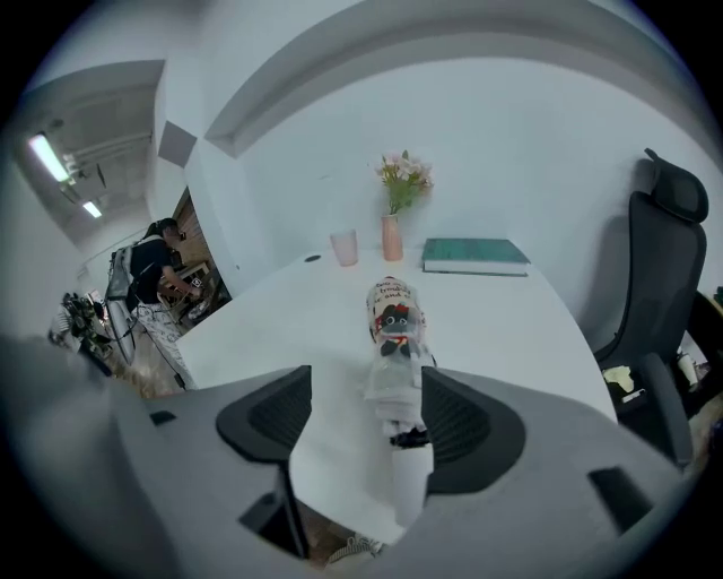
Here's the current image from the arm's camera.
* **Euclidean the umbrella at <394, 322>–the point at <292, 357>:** 7 in
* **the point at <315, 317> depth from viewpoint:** 13 in
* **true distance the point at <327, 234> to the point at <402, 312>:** 23 in
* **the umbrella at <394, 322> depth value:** 7 in
